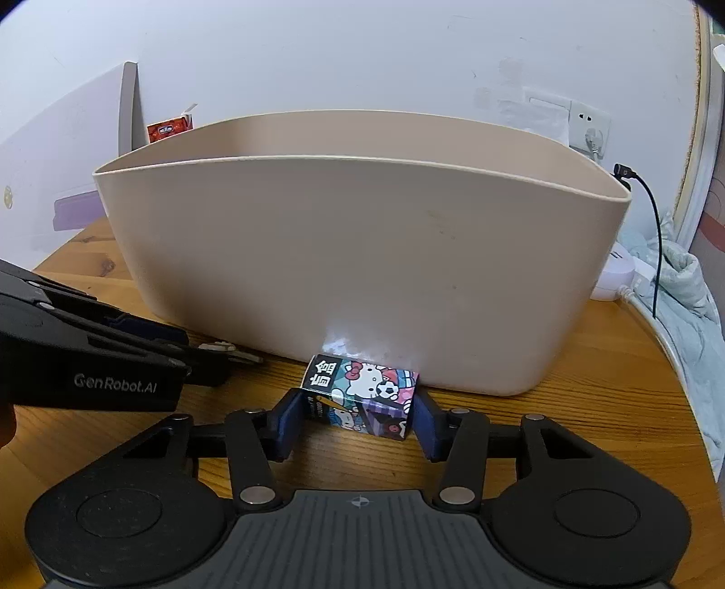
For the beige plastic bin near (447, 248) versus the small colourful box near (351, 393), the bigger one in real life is the beige plastic bin.
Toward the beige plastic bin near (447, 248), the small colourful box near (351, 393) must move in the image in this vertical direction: up.
